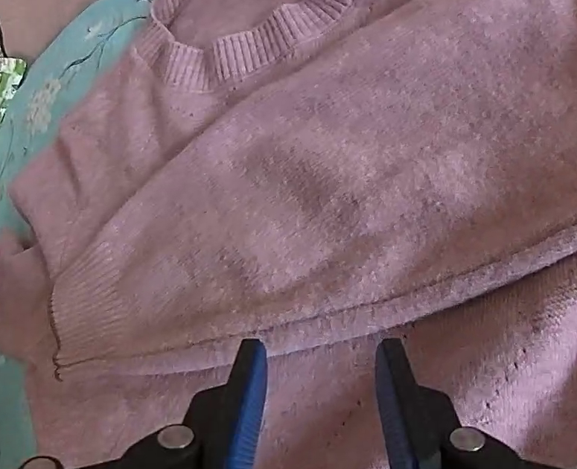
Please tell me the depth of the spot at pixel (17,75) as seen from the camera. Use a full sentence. In this image, the depth of the spot at pixel (17,75) is roughly 49.5 cm.
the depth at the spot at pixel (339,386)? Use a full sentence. In camera coordinates, the spot at pixel (339,386) has a depth of 18.3 cm.
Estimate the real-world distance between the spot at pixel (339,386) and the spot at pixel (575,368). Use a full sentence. Measured in 3D, the distance from the spot at pixel (339,386) to the spot at pixel (575,368) is 9.4 cm.
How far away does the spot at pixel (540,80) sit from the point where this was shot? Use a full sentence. The z-distance from the camera to the spot at pixel (540,80) is 15.9 cm.
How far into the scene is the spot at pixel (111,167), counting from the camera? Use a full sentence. The spot at pixel (111,167) appears at a camera distance of 32.2 cm.
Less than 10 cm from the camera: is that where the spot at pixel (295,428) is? no
